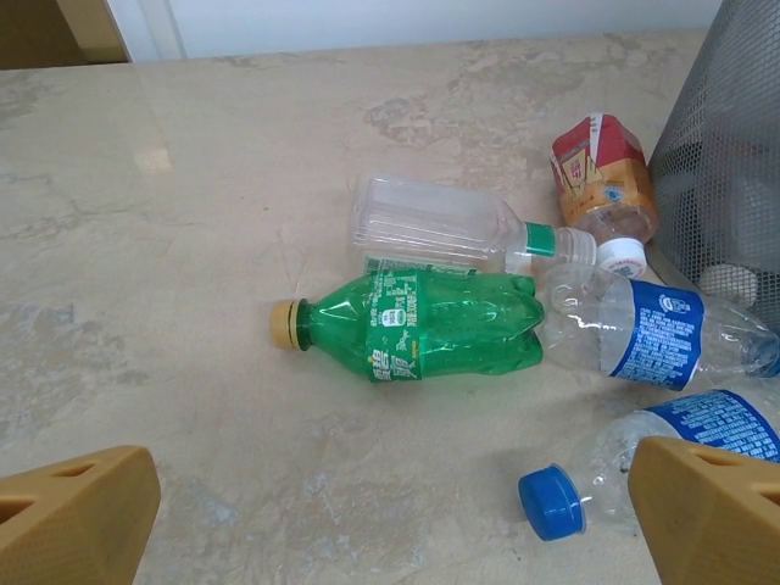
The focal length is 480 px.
Imagine someone sliding the green bottle @ (421, 323) over to the bin @ (719, 134). Right or left, in the image? Answer in JSON.
Answer: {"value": "right"}
If the gripper has to reach the bin @ (719, 134), which way should it move vertically in the image, up or down? Answer in JSON.
Answer: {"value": "up"}
In the frame, which way do you look from the green bottle @ (421, 323) to find the bin @ (719, 134): down or up? Answer in JSON.
Answer: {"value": "up"}
